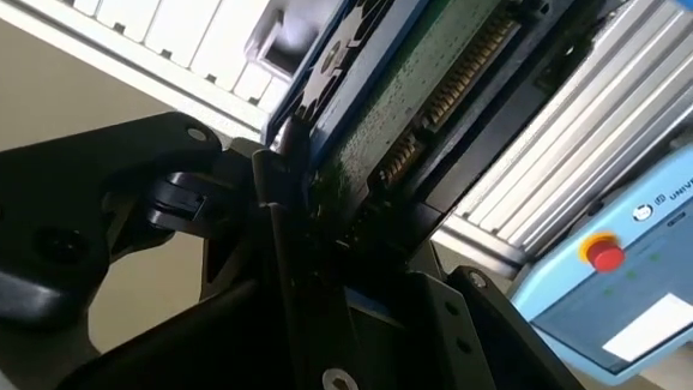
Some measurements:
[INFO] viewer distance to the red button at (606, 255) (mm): 439
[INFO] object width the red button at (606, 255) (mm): 29
